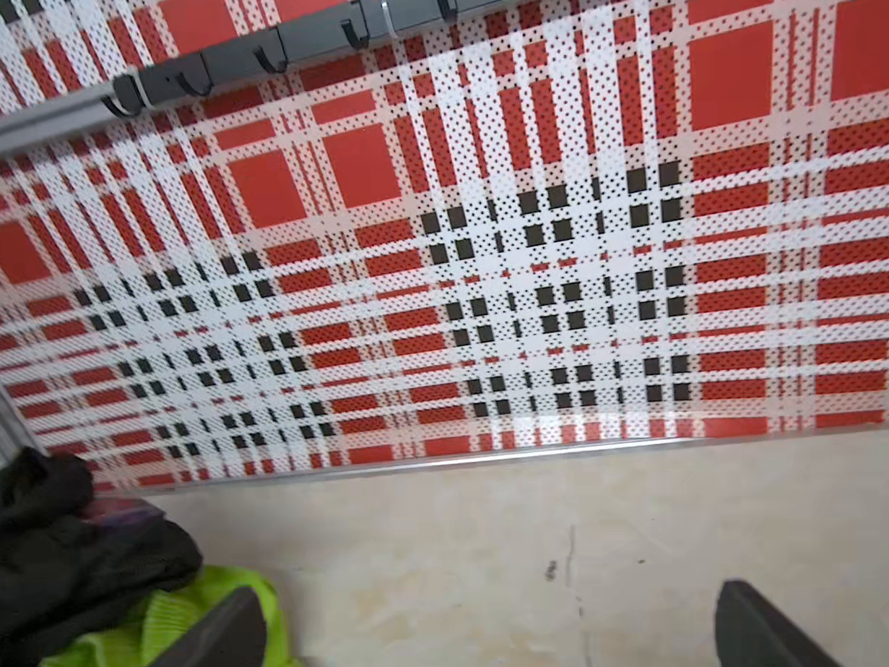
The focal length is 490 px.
> Cutting the print down the middle and keeping only the left piece, would you still have most of the cloth seen at (99,664)?
Yes.
> To push the cloth seen at (99,664) off the farther of the photo's left and right edges, which side of it do I poke, left or right?
Left.
